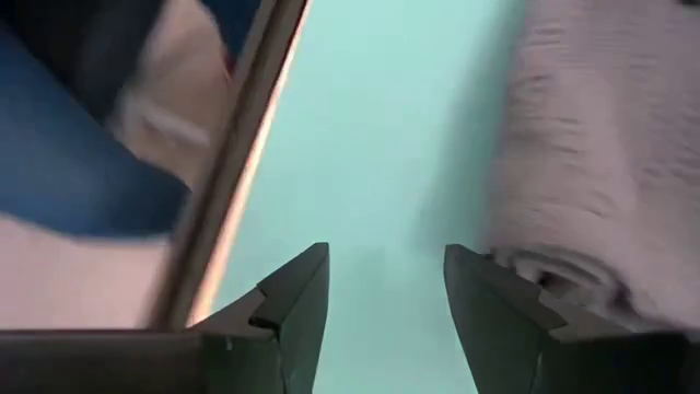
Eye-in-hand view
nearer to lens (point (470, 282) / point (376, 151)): point (470, 282)
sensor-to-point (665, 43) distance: 0.190 m
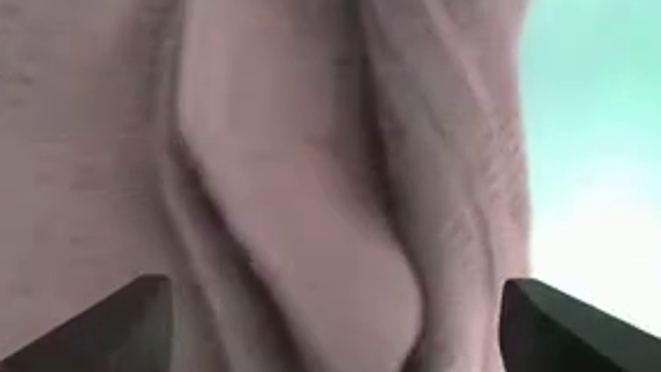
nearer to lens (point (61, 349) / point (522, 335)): point (61, 349)
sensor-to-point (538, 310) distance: 0.096 m
